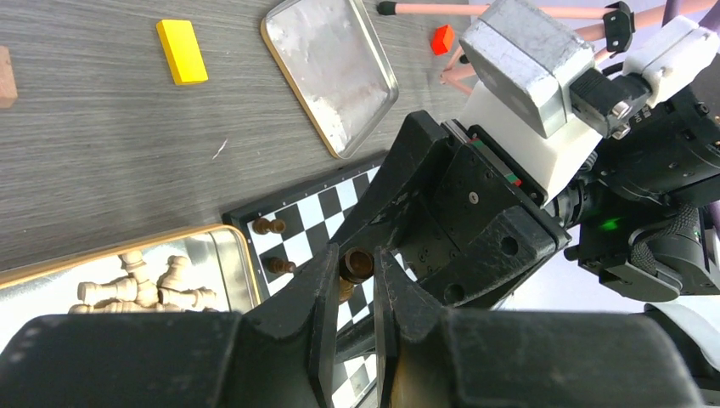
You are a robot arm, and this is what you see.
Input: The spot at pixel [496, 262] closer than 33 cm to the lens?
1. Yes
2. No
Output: 1.
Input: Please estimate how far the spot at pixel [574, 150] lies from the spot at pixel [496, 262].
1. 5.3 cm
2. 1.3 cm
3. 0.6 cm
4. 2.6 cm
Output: 1.
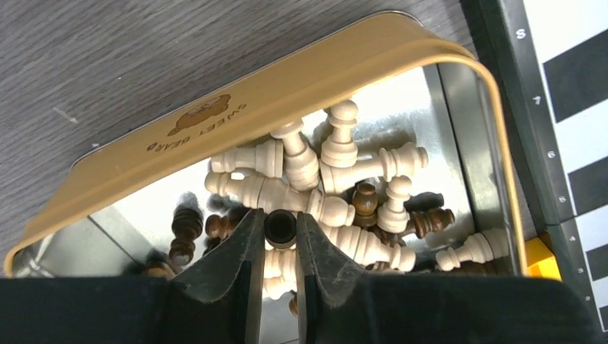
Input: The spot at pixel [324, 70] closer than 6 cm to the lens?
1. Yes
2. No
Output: 2.
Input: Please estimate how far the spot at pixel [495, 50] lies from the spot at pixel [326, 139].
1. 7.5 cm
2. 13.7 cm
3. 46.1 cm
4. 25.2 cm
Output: 1.
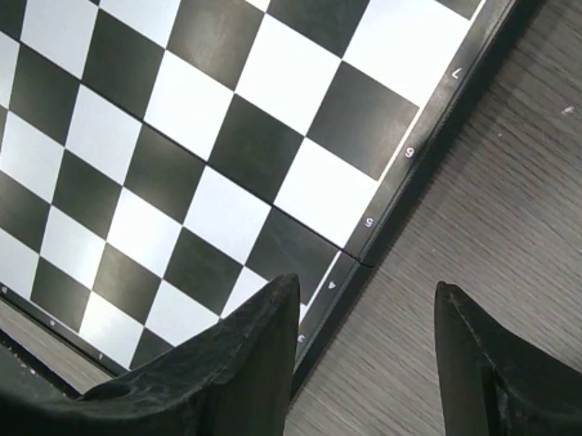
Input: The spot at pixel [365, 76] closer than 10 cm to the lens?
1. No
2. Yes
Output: 1.
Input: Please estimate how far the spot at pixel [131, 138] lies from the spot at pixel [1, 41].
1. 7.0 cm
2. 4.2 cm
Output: 1.
